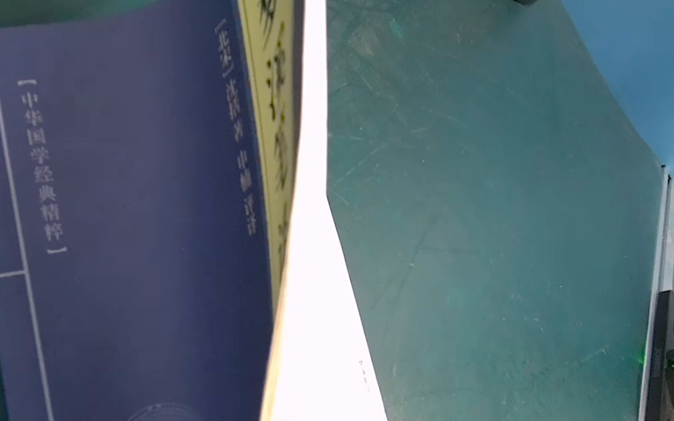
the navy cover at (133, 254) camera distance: 11.9 cm
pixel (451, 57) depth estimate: 30.1 cm
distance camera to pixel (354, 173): 21.1 cm
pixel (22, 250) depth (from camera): 10.8 cm
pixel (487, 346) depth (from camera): 24.4 cm
